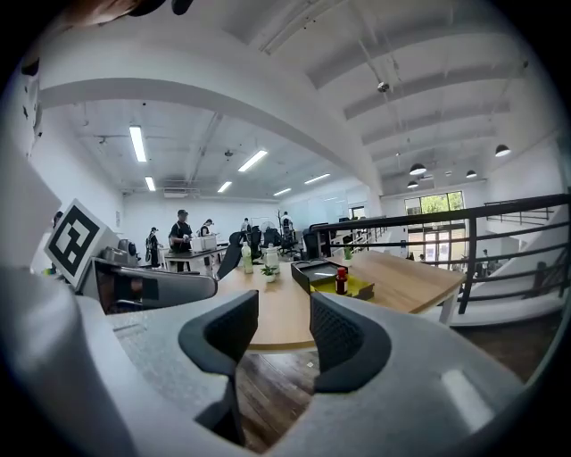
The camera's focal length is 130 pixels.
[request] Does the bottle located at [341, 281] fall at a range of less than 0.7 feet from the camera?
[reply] nope
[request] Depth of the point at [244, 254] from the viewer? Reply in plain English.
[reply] Somewhere near 2.9 feet.
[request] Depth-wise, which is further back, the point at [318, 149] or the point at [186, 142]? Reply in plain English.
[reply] The point at [186, 142] is deeper.
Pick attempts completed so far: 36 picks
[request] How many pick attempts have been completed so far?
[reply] 36 picks.
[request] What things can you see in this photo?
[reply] A table with bottles, a small plant and a tray, plus a black railing, people in the background and ceiling lights.
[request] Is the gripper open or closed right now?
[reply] It's open.
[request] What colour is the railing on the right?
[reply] Black.
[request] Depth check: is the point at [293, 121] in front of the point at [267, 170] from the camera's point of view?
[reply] yep
